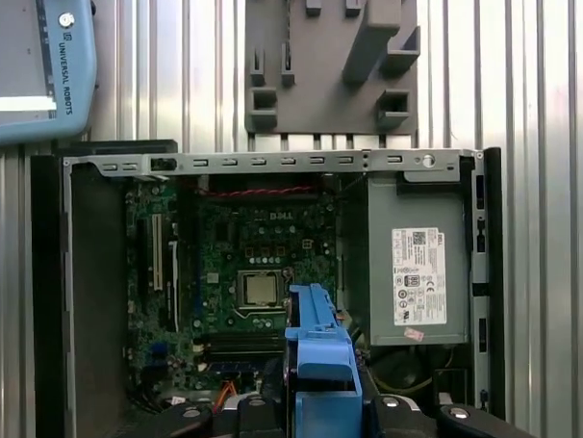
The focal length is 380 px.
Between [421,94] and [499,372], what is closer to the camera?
[499,372]

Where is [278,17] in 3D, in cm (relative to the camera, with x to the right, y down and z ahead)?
(-1.6, -23.9, 45.5)

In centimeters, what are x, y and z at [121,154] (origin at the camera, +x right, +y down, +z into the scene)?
(-14.0, -5.3, 31.3)

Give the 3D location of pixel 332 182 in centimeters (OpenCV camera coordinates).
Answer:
(4.5, -4.0, 42.4)

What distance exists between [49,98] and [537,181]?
582 mm

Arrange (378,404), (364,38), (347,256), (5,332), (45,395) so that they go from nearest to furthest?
(378,404) < (45,395) < (364,38) < (347,256) < (5,332)

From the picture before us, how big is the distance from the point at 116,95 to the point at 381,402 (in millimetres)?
467

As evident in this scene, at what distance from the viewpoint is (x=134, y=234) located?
0.440m

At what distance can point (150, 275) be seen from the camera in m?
0.435

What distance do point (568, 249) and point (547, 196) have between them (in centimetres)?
7.0

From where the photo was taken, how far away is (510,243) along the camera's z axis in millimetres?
462

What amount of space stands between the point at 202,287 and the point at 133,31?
32.0cm

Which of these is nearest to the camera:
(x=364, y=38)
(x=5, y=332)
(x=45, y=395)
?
(x=45, y=395)

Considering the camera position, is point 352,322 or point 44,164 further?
point 352,322

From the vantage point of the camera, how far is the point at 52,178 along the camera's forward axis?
0.938 feet

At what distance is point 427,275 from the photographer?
30.4 centimetres

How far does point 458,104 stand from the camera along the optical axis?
46.5 centimetres

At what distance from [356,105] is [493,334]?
0.957 ft

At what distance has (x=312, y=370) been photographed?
12.6cm

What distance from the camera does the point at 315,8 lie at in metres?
0.446

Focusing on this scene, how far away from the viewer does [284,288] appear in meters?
0.438

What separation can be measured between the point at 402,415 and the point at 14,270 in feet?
1.660

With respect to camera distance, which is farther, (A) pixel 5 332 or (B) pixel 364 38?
(A) pixel 5 332
